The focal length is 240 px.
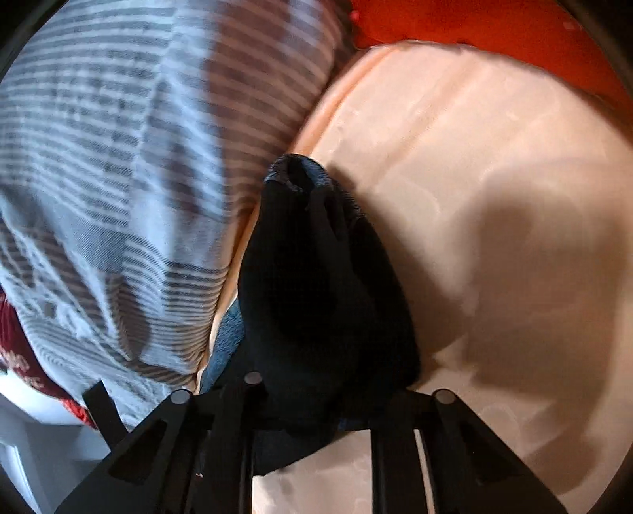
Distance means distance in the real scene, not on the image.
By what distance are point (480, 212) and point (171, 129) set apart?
0.652 feet

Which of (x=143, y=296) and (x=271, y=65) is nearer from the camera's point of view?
(x=271, y=65)

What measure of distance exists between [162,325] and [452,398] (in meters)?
0.322

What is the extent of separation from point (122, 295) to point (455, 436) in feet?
1.035

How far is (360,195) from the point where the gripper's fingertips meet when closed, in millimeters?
85

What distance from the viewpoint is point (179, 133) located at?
0.139 metres

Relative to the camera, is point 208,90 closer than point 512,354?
No

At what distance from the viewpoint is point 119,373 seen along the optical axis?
0.348m

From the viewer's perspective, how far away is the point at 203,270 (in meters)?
0.226

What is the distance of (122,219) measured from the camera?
0.559 ft

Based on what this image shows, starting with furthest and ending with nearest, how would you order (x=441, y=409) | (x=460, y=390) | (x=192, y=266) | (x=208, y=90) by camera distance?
(x=192, y=266), (x=208, y=90), (x=460, y=390), (x=441, y=409)

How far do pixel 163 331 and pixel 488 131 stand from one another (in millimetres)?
382

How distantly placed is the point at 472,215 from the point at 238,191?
16.8cm

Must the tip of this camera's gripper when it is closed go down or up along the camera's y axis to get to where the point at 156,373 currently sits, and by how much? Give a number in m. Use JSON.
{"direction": "down", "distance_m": 0.165}

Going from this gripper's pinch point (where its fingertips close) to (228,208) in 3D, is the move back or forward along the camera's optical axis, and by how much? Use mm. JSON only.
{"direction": "forward", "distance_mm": 62}

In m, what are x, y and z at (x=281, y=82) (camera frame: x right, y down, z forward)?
(-0.023, -0.137, 0.142)

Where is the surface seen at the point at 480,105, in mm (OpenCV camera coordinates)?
(83, -79, 78)

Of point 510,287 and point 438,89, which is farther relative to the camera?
point 438,89

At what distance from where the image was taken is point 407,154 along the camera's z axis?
0.376 ft

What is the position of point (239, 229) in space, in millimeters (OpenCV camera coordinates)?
(-68, -35, 220)

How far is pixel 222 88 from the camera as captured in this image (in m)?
0.125

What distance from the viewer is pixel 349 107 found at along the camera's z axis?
0.151 meters

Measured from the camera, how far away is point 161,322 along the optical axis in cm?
26.5

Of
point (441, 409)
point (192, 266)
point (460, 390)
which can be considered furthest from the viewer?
point (192, 266)

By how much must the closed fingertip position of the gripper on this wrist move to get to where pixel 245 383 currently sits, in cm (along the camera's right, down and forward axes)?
(-2.5, 0.6, -5.0)

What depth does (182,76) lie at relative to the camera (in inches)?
4.28

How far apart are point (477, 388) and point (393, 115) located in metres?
0.152
